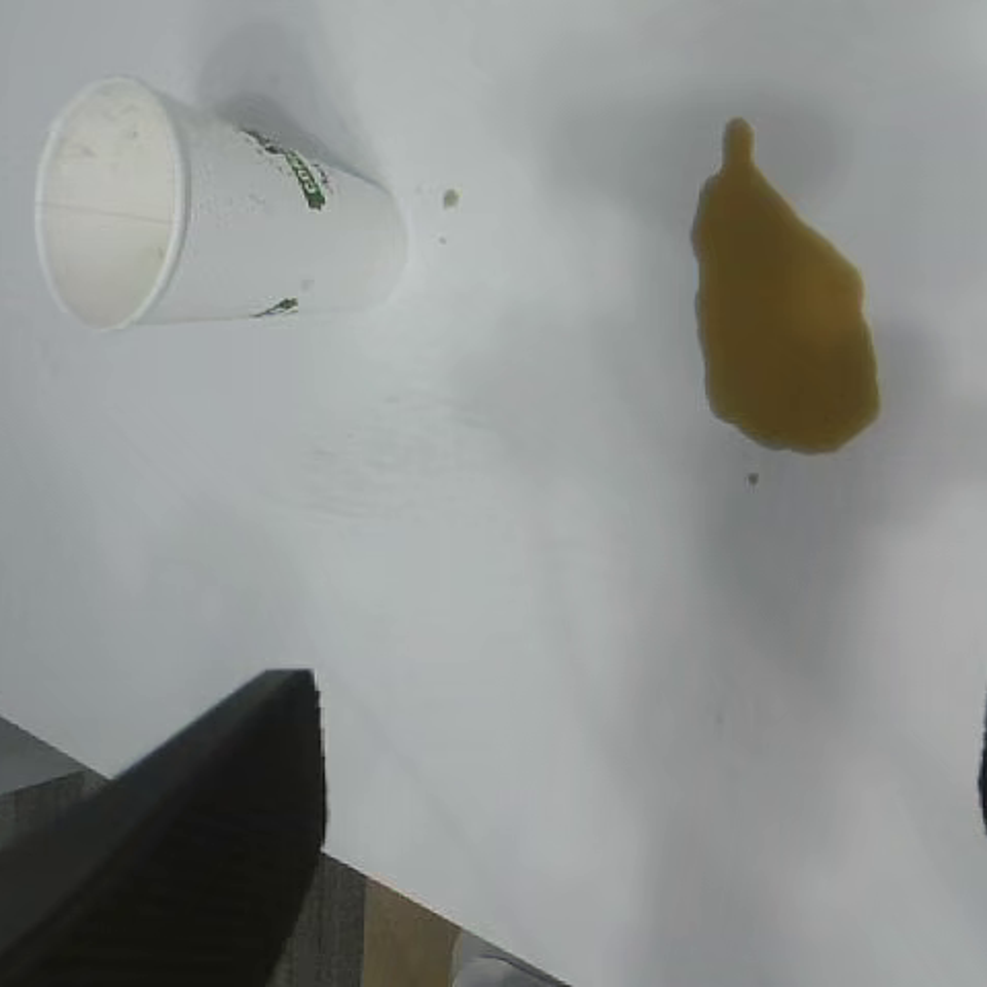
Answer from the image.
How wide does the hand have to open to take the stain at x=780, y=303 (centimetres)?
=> 6
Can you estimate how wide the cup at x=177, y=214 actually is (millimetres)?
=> 65
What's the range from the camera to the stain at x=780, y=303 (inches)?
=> 14
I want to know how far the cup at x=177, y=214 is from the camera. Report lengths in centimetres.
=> 31
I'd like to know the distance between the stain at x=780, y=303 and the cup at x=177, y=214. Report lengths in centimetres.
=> 19
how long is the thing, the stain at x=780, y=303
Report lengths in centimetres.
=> 9
